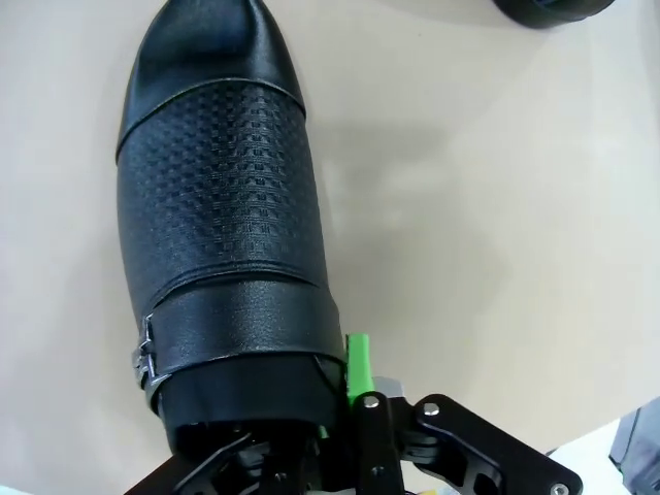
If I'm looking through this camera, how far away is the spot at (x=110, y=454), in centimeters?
~21.0 cm.
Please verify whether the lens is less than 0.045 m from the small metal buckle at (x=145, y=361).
No.
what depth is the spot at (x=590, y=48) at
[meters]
~0.177 m.
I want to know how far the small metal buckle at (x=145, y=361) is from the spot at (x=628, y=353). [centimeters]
~32.9 cm.
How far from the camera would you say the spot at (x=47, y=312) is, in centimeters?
~18.4 cm.
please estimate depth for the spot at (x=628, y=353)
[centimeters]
~23.0 cm.
